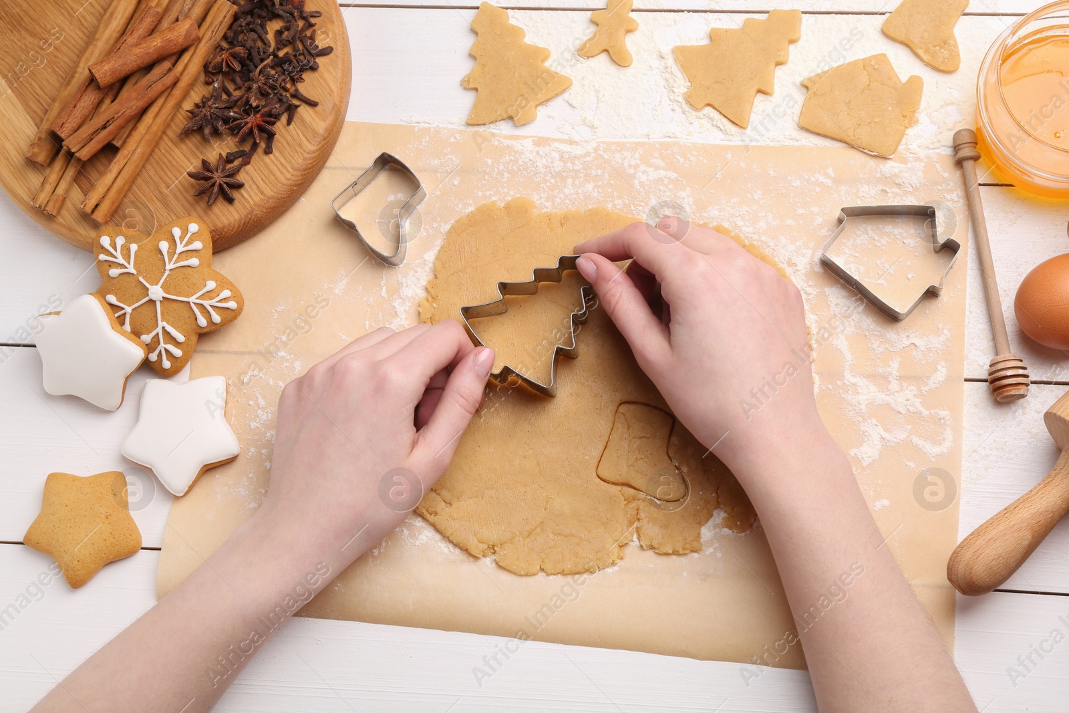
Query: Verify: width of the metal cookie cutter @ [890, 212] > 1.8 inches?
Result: Yes.
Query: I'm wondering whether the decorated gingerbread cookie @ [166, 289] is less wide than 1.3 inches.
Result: No.
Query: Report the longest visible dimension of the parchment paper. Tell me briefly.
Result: Around 16.6 inches, longest side.
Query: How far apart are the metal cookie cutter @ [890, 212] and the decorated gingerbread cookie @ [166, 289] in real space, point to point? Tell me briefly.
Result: The distance is about 16.0 inches.
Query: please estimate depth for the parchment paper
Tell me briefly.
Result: Looks like 19.0 inches.
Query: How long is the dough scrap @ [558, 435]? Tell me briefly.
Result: Probably 8.1 inches.
